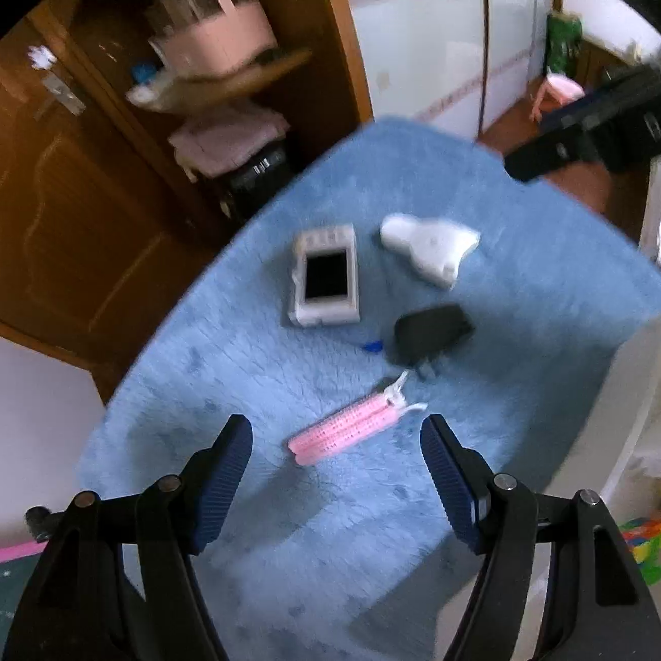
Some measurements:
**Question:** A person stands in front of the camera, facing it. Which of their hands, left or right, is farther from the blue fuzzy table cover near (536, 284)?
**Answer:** Right.

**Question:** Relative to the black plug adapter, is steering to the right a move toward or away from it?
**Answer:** Toward.

